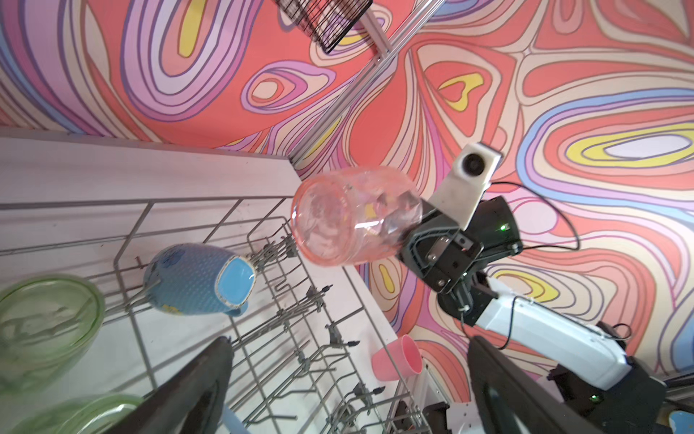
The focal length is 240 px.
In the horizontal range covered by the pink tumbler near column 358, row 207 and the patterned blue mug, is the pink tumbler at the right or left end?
right

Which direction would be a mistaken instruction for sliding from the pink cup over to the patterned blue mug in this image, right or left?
right

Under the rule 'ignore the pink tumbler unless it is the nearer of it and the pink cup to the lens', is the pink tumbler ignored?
no

